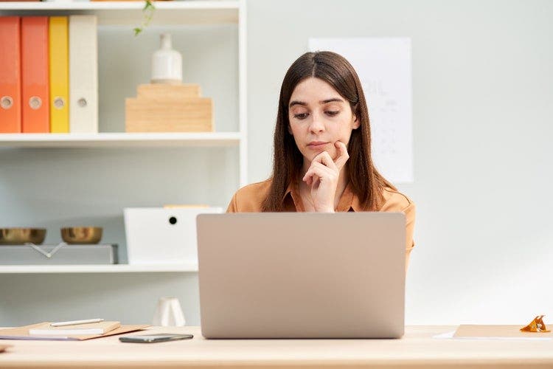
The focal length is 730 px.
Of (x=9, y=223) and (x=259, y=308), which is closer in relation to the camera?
(x=259, y=308)

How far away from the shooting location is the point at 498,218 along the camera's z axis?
262cm

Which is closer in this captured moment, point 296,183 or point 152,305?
point 296,183

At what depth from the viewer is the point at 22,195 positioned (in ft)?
8.48

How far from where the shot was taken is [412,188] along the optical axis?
2.61 meters

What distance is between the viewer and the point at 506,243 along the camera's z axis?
8.59 feet

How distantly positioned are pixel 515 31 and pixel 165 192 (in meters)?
1.38

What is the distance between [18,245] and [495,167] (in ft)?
5.44

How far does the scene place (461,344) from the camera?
43.4 inches

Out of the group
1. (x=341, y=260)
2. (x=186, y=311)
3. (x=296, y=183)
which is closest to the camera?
(x=341, y=260)

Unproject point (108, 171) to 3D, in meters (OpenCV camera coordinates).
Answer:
(-0.60, -0.05, 2.59)

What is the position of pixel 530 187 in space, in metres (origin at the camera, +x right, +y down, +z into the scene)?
(0.91, 0.01, 2.63)

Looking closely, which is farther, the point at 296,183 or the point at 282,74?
the point at 282,74

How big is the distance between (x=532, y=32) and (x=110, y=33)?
1519 mm

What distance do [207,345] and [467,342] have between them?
402mm

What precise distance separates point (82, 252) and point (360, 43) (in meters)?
1.20

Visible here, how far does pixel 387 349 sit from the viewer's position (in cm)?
105

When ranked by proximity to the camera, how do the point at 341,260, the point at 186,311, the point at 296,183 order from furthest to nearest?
the point at 186,311
the point at 296,183
the point at 341,260

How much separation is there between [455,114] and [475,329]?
1.44m

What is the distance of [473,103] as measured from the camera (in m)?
2.64

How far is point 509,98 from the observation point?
8.67 feet

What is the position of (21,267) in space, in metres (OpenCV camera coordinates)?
(-0.80, 0.26, 2.31)

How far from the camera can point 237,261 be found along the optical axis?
1.15 metres
